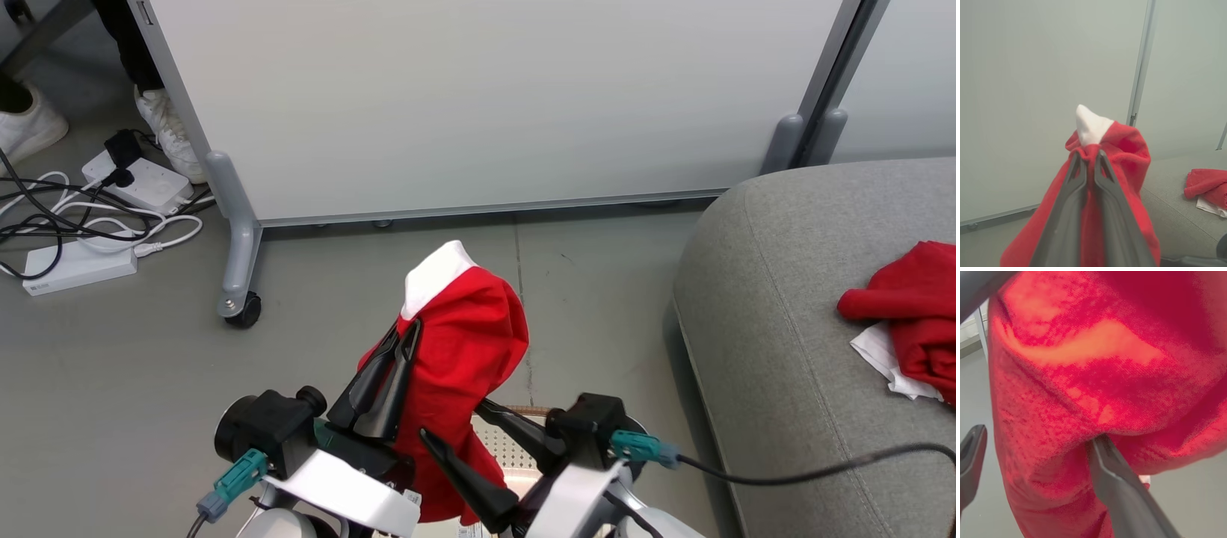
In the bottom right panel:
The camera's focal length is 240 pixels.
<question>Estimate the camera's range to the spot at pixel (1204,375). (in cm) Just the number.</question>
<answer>9.6</answer>
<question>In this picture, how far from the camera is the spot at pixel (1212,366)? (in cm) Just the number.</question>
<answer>9.7</answer>
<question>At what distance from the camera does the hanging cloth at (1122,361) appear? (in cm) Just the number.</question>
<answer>8.6</answer>
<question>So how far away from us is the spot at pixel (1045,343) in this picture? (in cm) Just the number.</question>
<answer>8.7</answer>
